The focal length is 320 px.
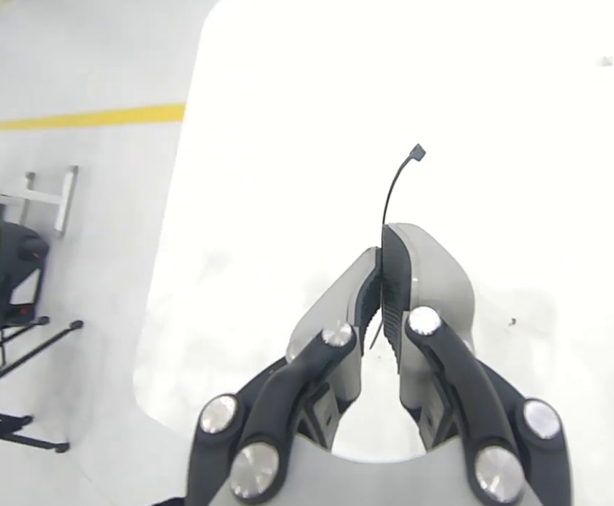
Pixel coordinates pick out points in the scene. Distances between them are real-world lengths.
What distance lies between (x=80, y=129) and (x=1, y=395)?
1904 mm

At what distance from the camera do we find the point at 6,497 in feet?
8.39

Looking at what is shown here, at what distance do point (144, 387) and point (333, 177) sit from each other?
0.39m

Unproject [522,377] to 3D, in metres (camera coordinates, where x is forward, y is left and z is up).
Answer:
(0.206, -0.157, -0.092)

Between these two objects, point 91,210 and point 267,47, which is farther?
point 91,210

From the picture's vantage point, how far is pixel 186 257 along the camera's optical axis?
479mm

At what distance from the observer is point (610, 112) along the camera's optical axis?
18.4 cm

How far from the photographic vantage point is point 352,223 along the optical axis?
31.6 centimetres

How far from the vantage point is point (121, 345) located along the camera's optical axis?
1946 mm

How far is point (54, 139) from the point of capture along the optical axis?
278.7 centimetres

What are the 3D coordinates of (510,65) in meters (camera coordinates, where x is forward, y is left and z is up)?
(0.232, -0.169, 0.158)

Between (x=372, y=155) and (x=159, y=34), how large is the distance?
2.28 m

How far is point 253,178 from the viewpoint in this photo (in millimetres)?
414

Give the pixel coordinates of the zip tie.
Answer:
(392, 186)

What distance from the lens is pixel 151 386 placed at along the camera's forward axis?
49.0cm

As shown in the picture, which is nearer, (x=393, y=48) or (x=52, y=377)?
(x=393, y=48)

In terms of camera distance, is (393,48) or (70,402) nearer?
(393,48)

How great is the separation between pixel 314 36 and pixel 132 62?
2.28m
